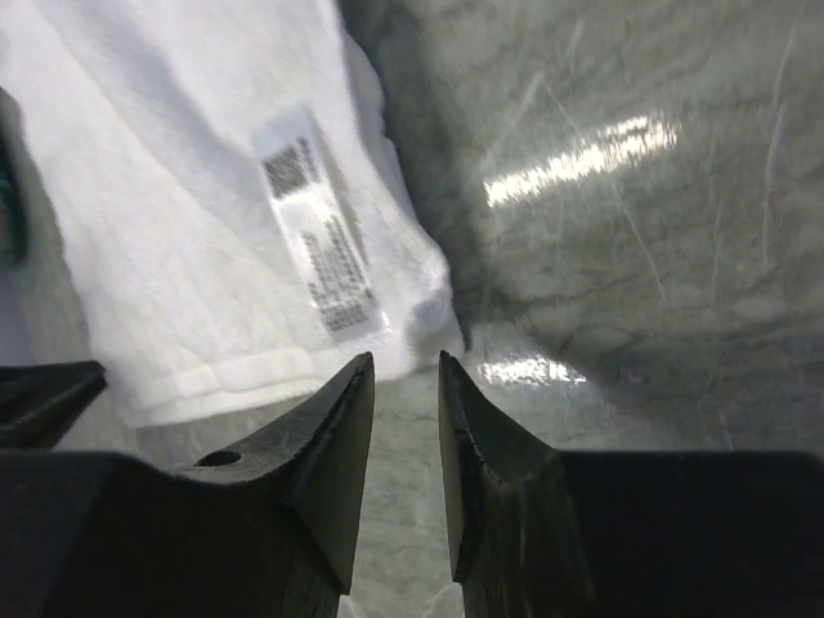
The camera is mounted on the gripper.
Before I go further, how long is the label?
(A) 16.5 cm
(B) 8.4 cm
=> B
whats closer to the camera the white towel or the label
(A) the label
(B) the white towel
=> A
